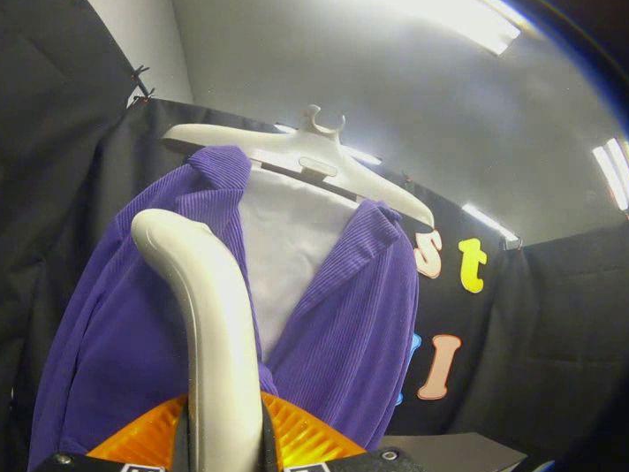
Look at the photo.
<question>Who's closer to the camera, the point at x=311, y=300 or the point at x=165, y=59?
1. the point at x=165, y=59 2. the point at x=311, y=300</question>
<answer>2</answer>
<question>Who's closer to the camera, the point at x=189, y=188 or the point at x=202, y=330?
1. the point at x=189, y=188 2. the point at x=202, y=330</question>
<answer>2</answer>
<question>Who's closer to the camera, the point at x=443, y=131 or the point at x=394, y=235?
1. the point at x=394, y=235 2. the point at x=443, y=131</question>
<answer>1</answer>
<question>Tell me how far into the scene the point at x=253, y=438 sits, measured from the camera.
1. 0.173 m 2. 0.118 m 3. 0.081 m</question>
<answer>3</answer>
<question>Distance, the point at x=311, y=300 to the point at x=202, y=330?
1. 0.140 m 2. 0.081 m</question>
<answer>1</answer>
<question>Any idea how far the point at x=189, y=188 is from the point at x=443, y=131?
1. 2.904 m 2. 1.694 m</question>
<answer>1</answer>
